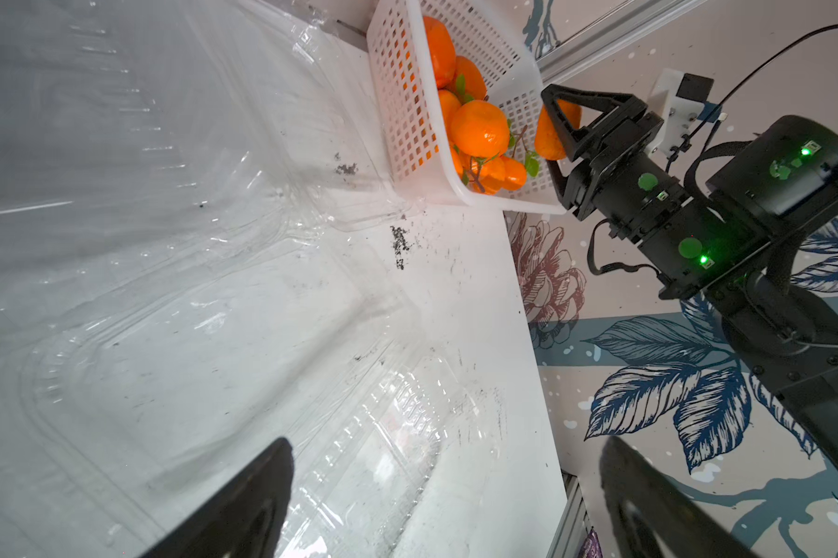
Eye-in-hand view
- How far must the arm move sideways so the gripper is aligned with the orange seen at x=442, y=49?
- Laterally, the orange seen at x=442, y=49 lies away from the gripper tips by 0.3 cm to the left.
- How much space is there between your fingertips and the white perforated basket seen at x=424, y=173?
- Measured at the fingertips, my distance to the white perforated basket is 26.3 cm.
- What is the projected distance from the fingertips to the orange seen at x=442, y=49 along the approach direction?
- The approach-axis offset between the TCP and the orange seen at x=442, y=49 is 36.8 cm.
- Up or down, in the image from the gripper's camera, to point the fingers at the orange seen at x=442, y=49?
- For the jaws to point directly at the orange seen at x=442, y=49, the camera frame direction is up.
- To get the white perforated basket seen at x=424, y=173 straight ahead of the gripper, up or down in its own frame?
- In gripper coordinates, the vertical direction toward the white perforated basket seen at x=424, y=173 is up.
